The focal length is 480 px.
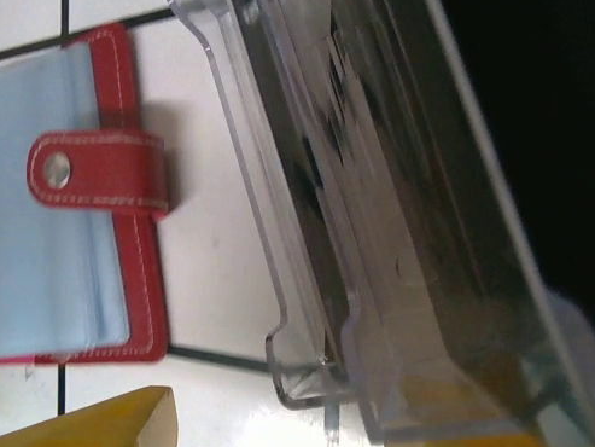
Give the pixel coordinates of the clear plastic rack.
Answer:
(365,215)

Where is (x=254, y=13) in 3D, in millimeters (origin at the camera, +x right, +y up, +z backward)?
(-11, 54, -123)

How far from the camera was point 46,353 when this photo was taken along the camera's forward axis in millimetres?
148

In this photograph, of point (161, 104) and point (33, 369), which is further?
point (33, 369)

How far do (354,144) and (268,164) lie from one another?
0.024 metres

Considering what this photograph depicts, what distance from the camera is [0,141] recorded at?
0.488 ft

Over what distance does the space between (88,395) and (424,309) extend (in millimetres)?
114

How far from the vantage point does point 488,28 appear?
0.352 ft

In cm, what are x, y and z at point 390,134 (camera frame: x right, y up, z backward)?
(2.1, 2.0, -11.1)

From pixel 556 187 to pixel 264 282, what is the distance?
71mm

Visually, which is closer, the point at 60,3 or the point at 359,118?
the point at 359,118

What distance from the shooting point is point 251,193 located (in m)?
0.128

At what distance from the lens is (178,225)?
5.44 inches

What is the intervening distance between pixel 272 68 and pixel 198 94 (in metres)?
0.027

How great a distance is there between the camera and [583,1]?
100mm

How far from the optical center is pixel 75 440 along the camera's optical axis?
0.223 ft

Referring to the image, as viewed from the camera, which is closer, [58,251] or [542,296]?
[542,296]

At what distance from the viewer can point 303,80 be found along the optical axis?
0.384ft
